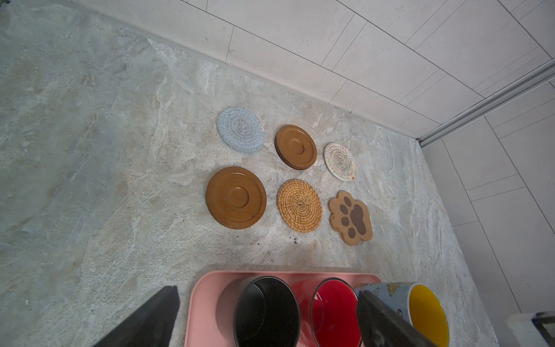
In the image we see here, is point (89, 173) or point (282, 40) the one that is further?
point (282, 40)

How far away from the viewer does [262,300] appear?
0.30 meters

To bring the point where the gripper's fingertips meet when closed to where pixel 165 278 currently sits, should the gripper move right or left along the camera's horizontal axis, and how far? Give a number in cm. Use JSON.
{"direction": "left", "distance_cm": 14.2}

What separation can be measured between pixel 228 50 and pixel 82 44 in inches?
10.94

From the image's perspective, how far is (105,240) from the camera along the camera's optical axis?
261 millimetres

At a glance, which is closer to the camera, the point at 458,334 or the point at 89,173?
the point at 89,173

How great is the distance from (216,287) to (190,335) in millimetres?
60

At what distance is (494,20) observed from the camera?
17.19 inches

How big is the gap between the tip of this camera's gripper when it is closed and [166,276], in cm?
23.8

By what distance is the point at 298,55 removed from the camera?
1.631 ft

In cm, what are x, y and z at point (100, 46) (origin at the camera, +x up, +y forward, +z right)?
(24.1, 36.4, -31.2)

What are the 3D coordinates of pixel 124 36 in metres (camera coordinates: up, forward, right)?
(0.278, 0.392, -0.290)

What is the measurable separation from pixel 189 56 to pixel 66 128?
27.2 centimetres

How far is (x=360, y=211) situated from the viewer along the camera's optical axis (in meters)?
0.47

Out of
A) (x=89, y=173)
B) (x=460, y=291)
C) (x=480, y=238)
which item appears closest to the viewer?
(x=89, y=173)

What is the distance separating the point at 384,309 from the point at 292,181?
0.35 meters

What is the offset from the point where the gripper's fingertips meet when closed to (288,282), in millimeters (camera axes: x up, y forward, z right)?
(-106, 239, 36)

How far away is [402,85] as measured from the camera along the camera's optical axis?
579 mm

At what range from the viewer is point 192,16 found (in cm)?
42.1

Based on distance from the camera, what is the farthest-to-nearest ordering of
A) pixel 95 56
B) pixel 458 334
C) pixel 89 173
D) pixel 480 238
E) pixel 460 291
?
1. pixel 480 238
2. pixel 460 291
3. pixel 458 334
4. pixel 95 56
5. pixel 89 173

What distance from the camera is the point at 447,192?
0.70 meters

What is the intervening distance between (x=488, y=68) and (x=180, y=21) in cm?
80.8

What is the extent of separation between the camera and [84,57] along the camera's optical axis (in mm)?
343

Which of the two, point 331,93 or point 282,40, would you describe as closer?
point 282,40

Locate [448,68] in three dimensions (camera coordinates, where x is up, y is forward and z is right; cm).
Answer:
(29.6, 53.4, 49.3)

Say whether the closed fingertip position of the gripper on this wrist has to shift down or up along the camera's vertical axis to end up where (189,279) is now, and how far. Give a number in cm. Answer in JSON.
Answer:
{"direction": "down", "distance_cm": 7.8}

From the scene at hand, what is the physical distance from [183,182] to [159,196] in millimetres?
41
